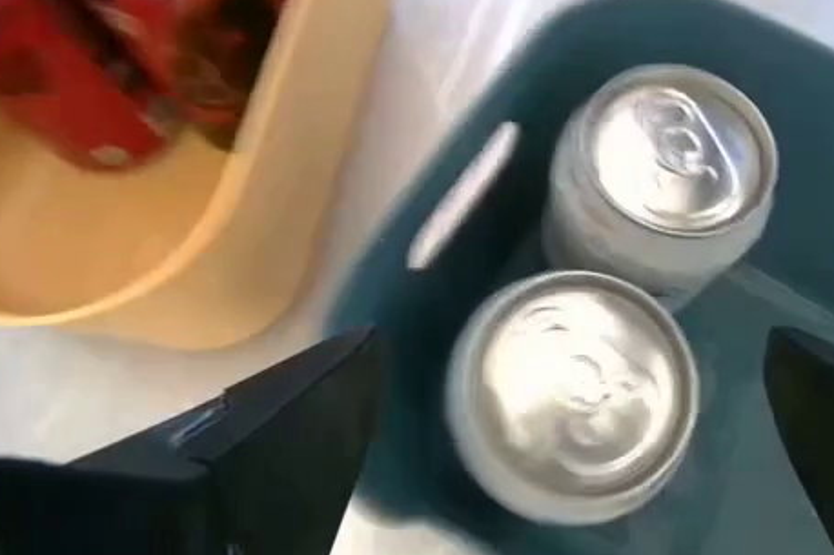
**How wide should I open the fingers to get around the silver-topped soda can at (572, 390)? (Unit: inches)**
Best guess: 2.3 inches.

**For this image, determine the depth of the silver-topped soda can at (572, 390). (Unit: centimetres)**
It's roughly 13.5 centimetres from the lens.

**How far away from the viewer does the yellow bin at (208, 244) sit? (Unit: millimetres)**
I'd estimate 154 millimetres.

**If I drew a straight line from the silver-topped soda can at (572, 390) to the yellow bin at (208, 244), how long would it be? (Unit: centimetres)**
Approximately 10.1 centimetres.

